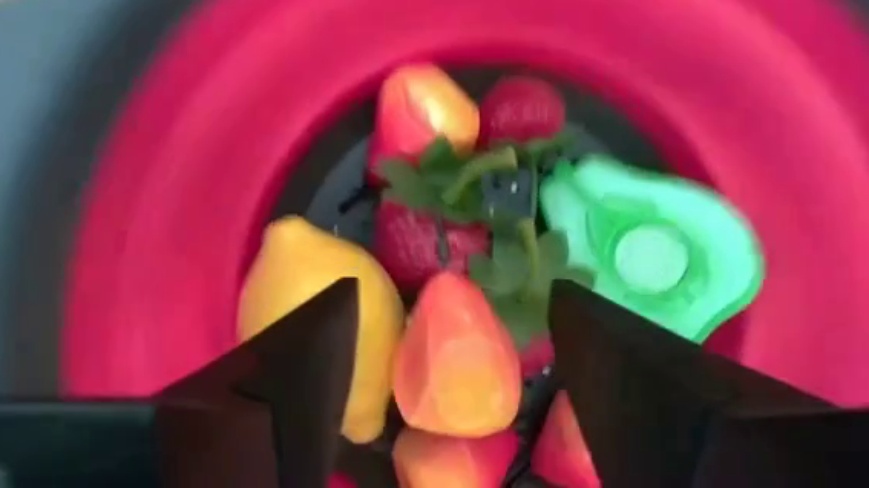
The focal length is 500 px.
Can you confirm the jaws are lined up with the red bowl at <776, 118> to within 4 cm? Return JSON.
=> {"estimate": false}
